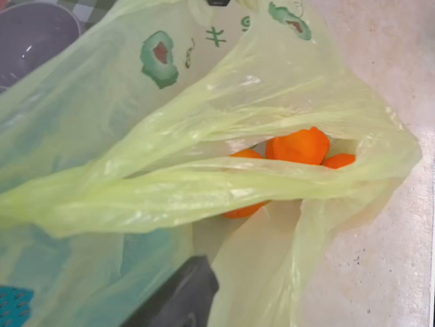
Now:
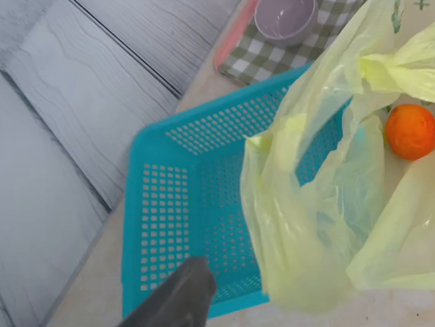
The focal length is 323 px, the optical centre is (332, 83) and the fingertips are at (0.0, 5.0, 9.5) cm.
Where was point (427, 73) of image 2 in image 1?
[179, 173]
